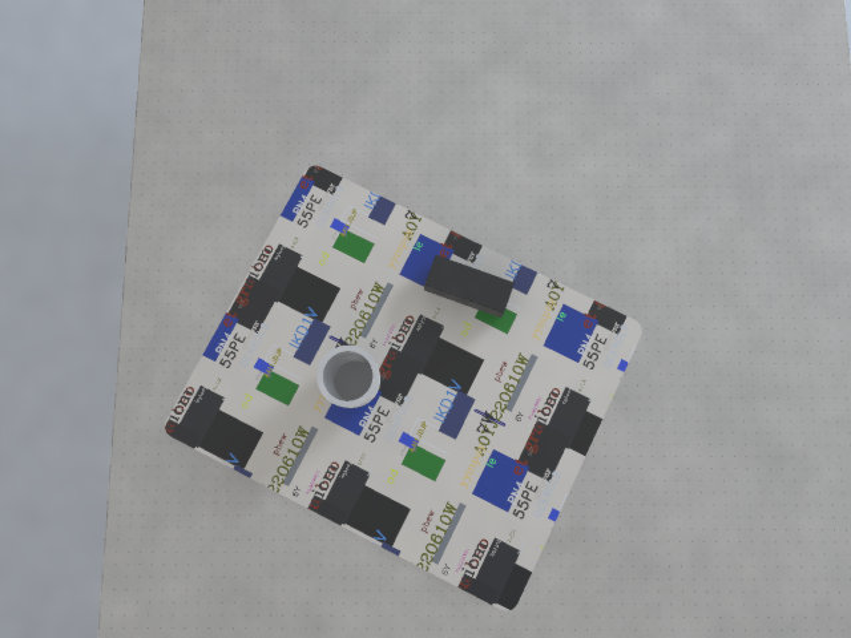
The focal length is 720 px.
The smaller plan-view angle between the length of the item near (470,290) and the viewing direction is 71°.
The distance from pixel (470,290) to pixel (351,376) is 136 mm.
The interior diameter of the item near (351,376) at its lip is 43 mm.
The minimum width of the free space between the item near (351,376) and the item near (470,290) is 82 mm.
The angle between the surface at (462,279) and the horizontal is 0°.
